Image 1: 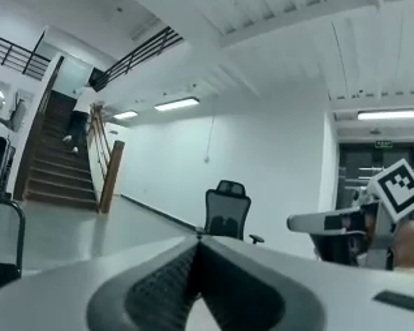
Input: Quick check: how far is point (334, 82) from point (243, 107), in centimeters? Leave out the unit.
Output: 150
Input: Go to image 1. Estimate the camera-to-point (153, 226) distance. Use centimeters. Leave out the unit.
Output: 321
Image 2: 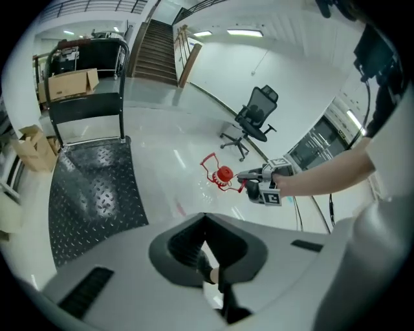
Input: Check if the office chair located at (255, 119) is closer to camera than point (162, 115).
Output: No
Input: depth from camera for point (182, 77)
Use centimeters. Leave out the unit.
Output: 208
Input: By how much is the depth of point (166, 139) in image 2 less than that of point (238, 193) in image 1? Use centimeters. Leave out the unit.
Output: 110
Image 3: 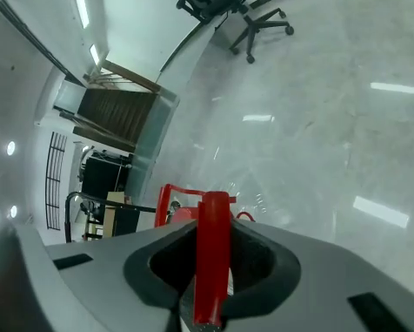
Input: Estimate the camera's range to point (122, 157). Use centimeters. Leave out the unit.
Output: 258
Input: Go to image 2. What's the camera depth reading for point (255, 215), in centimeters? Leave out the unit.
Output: 97
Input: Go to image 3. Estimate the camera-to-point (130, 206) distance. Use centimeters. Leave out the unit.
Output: 72
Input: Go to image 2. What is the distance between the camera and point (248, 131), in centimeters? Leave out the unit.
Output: 125
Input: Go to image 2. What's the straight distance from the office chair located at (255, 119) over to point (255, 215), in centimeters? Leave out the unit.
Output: 151
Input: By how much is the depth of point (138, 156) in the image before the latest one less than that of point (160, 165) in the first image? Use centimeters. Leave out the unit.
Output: 363
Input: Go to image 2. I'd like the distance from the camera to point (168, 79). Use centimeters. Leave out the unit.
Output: 203
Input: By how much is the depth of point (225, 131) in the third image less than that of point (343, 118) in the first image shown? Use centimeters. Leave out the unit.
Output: 264
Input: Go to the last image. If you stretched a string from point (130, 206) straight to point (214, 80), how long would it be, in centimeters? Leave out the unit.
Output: 127
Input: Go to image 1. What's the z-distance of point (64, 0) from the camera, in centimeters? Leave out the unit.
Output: 394
